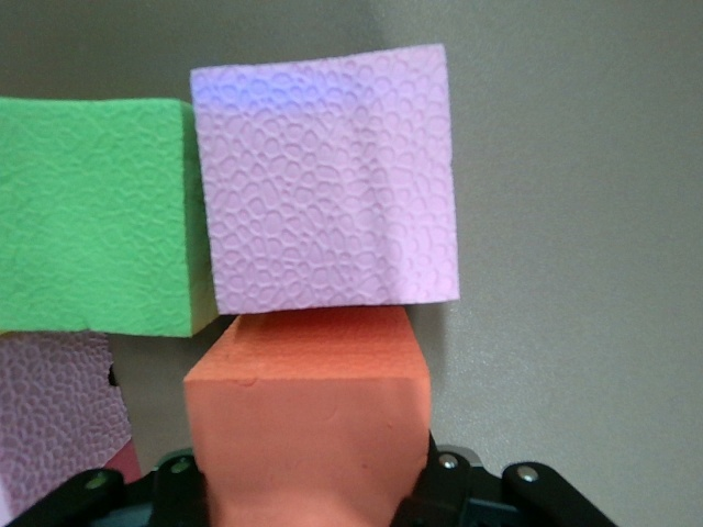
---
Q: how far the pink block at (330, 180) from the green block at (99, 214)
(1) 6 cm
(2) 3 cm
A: 1
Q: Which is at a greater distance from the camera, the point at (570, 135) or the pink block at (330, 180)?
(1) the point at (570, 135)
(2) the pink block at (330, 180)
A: 1
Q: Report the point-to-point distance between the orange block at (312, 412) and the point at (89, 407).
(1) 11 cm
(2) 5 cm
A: 1
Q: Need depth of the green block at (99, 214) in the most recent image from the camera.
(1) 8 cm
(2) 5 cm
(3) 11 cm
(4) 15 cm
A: 3
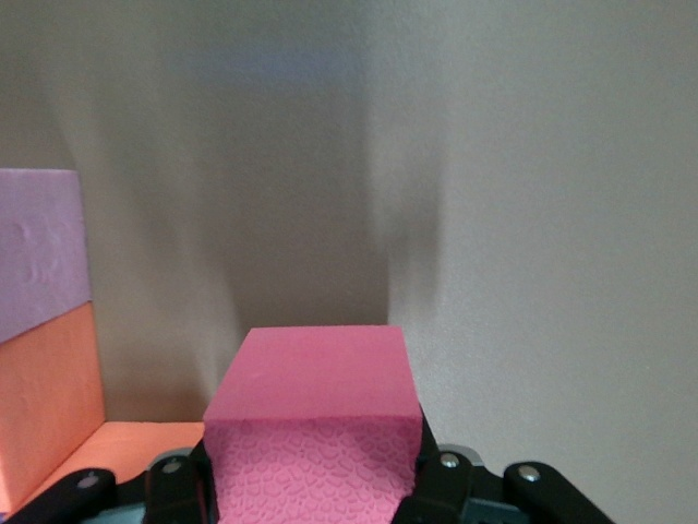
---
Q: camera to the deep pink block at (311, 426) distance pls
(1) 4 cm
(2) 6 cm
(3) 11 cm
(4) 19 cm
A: 3
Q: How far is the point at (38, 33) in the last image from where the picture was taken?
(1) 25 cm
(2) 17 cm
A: 2
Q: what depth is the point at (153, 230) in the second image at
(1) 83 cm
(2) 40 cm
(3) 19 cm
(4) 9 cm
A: 3
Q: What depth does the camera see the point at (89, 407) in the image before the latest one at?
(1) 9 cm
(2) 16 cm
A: 2
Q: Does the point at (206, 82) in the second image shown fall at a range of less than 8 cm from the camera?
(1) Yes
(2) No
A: 2
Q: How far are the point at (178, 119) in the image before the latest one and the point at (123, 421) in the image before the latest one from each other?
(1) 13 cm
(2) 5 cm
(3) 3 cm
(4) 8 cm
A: 1
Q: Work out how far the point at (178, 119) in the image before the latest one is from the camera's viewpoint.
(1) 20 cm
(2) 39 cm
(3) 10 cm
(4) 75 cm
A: 3
